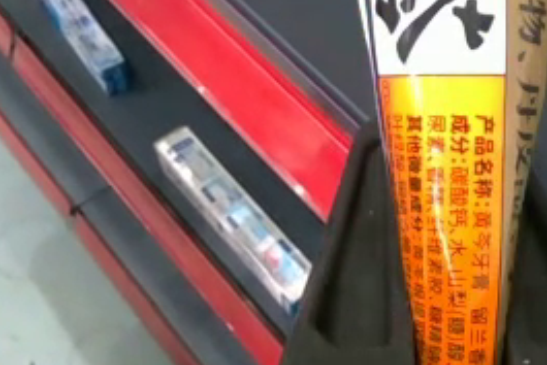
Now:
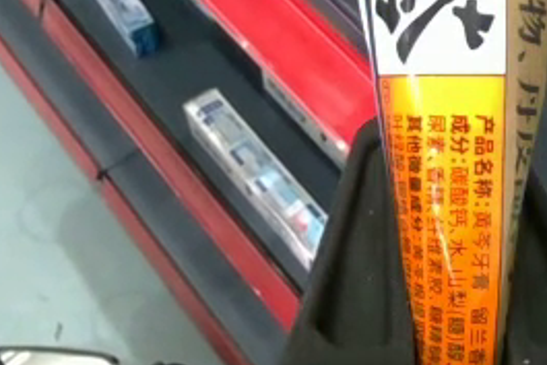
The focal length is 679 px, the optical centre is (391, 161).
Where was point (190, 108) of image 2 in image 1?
[161, 146]
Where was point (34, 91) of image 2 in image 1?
[5, 128]
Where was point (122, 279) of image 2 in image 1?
[96, 315]
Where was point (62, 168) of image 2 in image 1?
[34, 204]
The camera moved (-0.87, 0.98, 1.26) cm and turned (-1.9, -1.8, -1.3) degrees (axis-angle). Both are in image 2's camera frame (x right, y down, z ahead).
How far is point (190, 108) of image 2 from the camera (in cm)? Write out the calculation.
In image 1: (161, 146)
Lens distortion: small
Corrected for the turn = (161, 146) rotated by (1.9, 1.8, 1.3) degrees = (185, 119)
Parallax in y = 119 - 108 = 11 px
Pixels from centre = 119 - 161 = -42 px
Depth = (focal length · move down - pixels from centre · move ahead) / parallax = (679 · 0.98 - (-42) · 1.26) / 11 = (665.42 - (-52.92)) / 11 = 718.34 / 11 = 65.3 cm
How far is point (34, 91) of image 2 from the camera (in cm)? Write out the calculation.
In image 1: (5, 128)
Lens distortion: small
Corrected for the turn = (5, 128) rotated by (1.9, 1.8, 1.3) degrees = (33, 98)
Parallax in y = 98 - 91 = 7 px, too small to triangulate
Depth ≈ 112.3 cm
